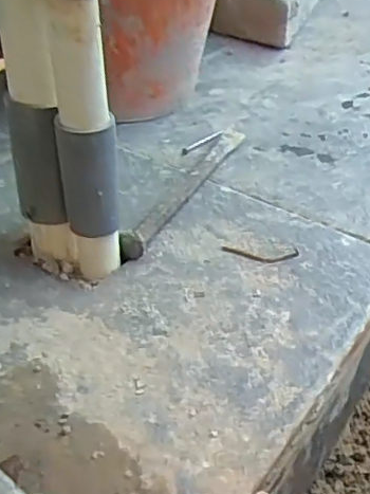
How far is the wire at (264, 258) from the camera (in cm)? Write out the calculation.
Edges: (221, 250), (299, 253)
True size ≈ 6.5 cm
Size in pixels = √((299 - 221)² + (253 - 250)²) = 78 px
Focal length ≈ 620 px
Distance from the camera = focal length × true size / size in pixels = 620 × 6.5 / 78 = 51.7 cm
